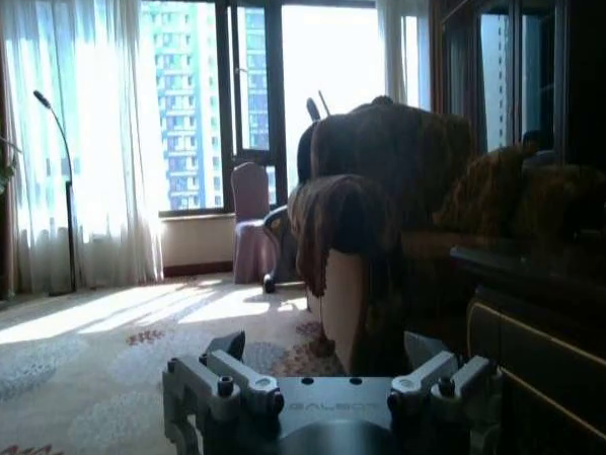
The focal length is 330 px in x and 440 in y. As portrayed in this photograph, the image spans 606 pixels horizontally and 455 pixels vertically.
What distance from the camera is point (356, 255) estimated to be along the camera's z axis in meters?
1.232

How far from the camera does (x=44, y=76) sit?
3.196m

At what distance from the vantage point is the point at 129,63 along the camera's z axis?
3.256m

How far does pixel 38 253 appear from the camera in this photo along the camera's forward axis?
127.74 inches

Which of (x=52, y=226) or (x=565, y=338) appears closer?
(x=565, y=338)

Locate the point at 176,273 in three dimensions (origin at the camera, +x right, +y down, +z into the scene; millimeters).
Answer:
(-1343, 364, 3526)

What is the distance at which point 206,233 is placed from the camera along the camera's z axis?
3573mm

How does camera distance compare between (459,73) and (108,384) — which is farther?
(459,73)

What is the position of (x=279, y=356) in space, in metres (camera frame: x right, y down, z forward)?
(-0.118, 0.480, 1.637)

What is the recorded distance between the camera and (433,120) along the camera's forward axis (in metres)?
1.868

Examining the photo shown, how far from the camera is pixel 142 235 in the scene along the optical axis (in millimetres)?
3346

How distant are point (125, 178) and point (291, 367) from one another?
8.535ft

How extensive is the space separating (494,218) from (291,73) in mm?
2854

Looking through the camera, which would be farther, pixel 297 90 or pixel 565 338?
pixel 297 90

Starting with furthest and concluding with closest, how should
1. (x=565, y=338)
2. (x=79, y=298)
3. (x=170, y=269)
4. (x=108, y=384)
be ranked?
(x=170, y=269), (x=79, y=298), (x=108, y=384), (x=565, y=338)

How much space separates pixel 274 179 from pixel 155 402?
2.651m

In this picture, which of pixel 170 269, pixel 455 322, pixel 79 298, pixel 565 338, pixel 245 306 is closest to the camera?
pixel 565 338

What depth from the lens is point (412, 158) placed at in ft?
5.853

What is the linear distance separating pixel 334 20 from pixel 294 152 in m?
1.248

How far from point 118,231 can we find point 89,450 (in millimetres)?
2563

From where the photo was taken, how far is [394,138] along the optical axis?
1.789 metres

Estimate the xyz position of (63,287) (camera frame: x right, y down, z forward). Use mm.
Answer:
(-2376, 444, 3276)

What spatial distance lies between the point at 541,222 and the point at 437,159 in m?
0.607
